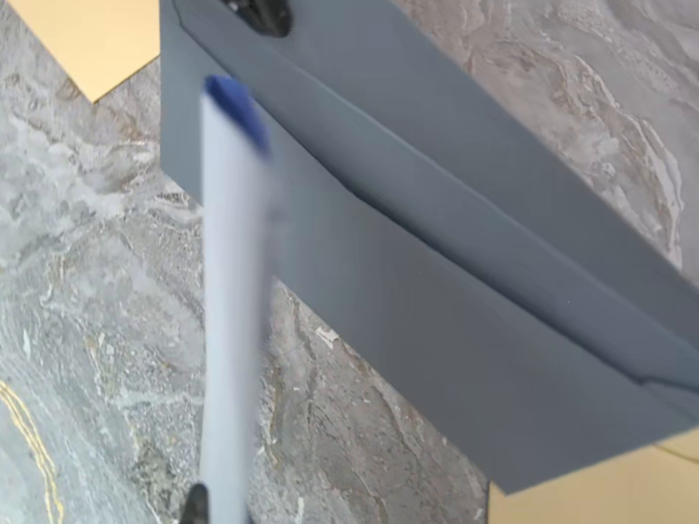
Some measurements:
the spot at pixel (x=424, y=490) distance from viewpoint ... 28.0 centimeters
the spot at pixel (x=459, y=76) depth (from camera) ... 15.1 centimeters
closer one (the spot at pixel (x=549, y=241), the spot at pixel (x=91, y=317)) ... The spot at pixel (x=549, y=241)
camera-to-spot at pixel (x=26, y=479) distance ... 21.6 centimeters
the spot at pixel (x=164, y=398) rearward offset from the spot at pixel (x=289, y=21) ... 8.8 centimeters
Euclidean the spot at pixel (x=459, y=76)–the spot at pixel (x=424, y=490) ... 20.4 centimeters
